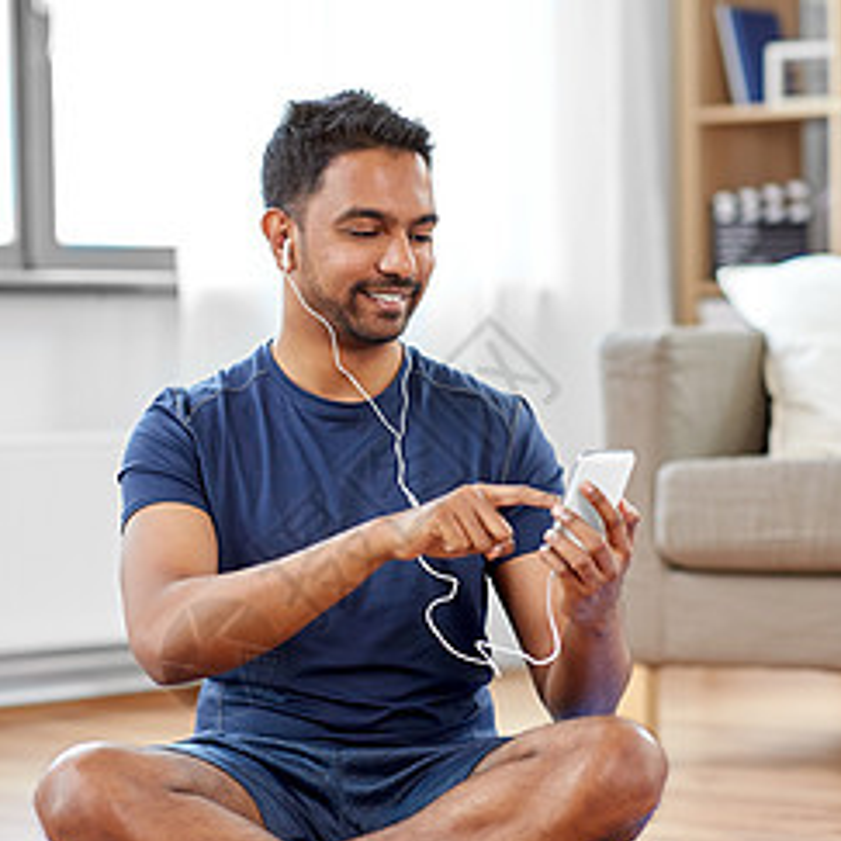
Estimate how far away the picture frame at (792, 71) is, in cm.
552.0
